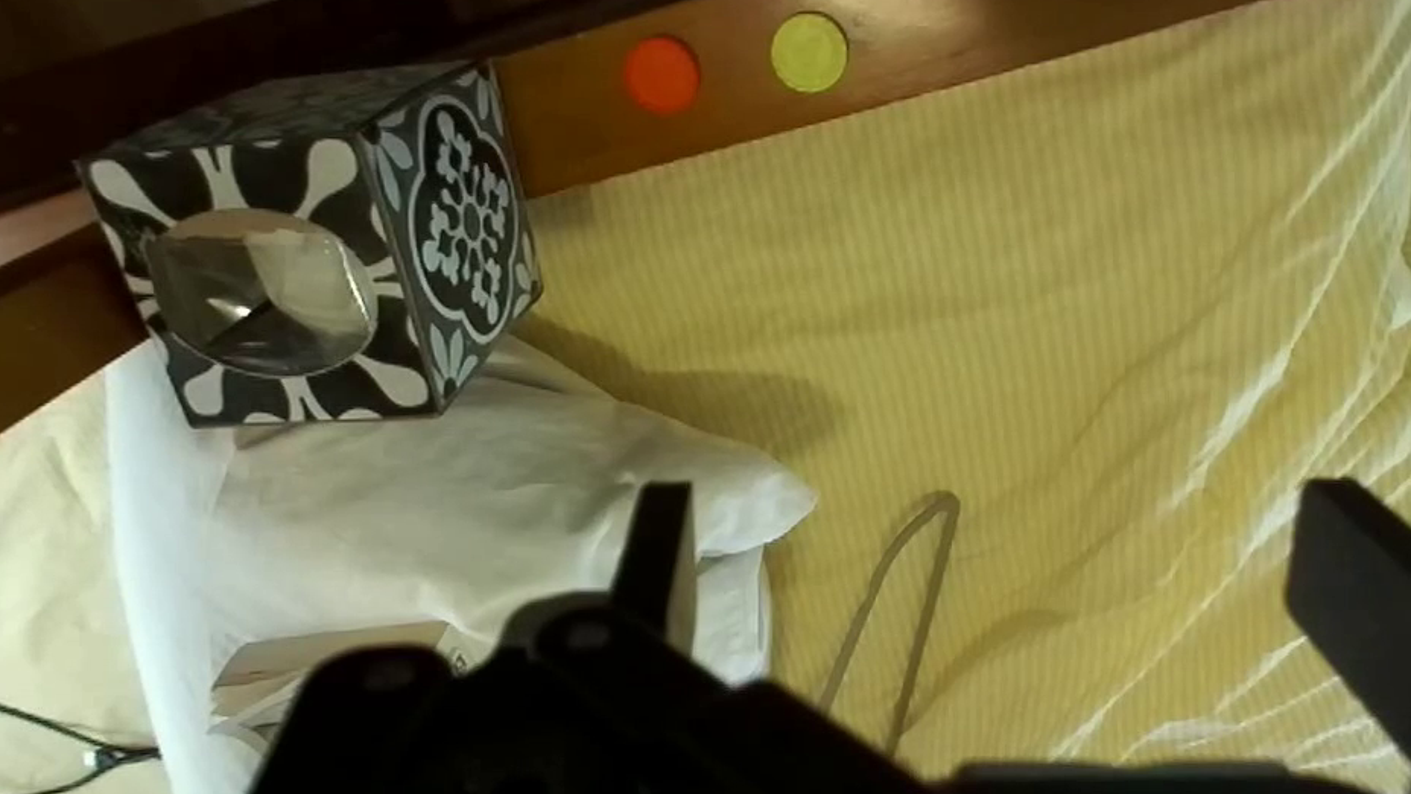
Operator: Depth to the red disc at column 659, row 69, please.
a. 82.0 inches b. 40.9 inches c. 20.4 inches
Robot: c.
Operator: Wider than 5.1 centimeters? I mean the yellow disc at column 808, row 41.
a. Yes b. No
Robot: b.
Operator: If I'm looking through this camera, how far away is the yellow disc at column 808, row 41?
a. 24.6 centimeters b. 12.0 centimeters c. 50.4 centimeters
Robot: c.
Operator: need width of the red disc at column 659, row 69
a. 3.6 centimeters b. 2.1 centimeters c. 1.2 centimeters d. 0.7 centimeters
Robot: a.
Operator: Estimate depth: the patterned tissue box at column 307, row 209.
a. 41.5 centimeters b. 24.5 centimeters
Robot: a.
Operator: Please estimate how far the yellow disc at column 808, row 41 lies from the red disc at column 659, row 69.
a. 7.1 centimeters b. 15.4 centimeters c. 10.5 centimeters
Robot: a.
